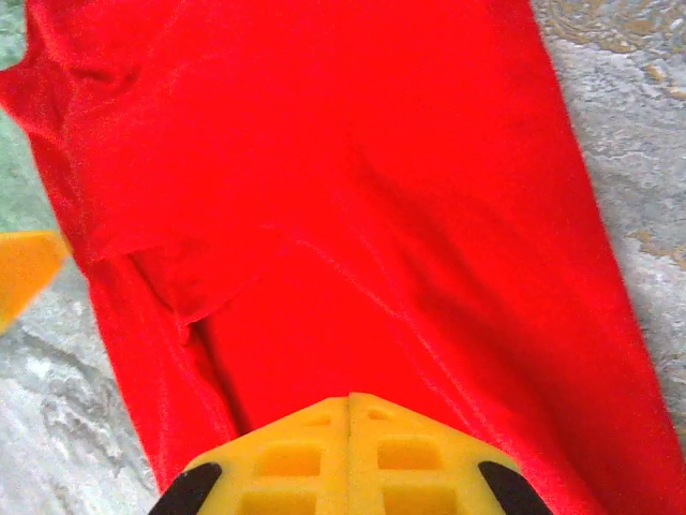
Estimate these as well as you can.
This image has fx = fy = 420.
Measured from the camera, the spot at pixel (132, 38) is 222 millimetres away.
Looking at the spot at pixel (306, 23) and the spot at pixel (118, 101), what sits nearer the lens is the spot at pixel (306, 23).
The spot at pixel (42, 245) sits 166 millimetres from the camera.
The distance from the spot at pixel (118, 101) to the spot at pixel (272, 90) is 108 millimetres.
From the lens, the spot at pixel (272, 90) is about 176 millimetres away.
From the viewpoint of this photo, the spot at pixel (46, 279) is 163 millimetres away.
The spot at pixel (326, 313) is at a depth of 177 millimetres.
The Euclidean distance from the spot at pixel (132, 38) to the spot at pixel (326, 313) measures 182 millimetres.
